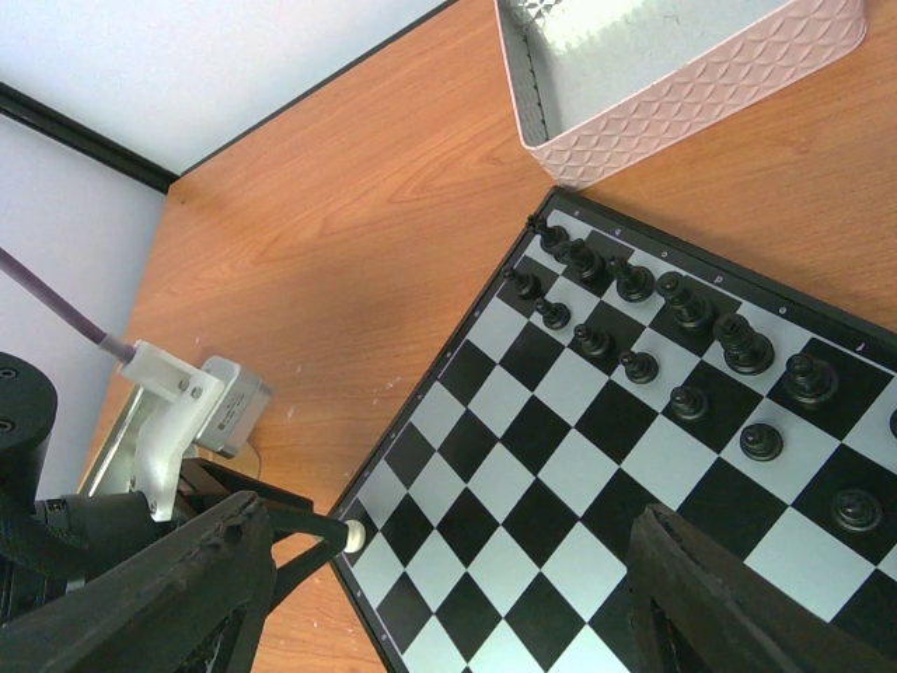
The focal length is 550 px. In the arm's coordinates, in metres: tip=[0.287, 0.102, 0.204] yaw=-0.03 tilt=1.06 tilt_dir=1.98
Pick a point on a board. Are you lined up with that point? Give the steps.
Board: at (506, 484)
Where the gripper would land if lowered straight down: (720, 556)
Gap right in the image ~ -0.101 m
Gap up in the image ~ 0.040 m
Image right, in the arm's axes = (cos(yaw), sin(yaw)) = (cos(-0.03), sin(-0.03)) = (1.000, -0.030)
Image up, in the arm's axes = (-sin(yaw), cos(yaw)) = (0.030, 1.000)
Move = gap right * image right + gap up * image up = -0.101 * (1.000, -0.030) + 0.040 * (0.030, 1.000) = (-0.100, 0.043) m
New position = tip + move = (0.287, 0.102) + (-0.100, 0.043) = (0.187, 0.145) m
Distance to move = sqrt((-0.100)**2 + 0.043**2) = 0.109 m
Lined up (within 0.02 m)? 0.109 >= 0.02, so no
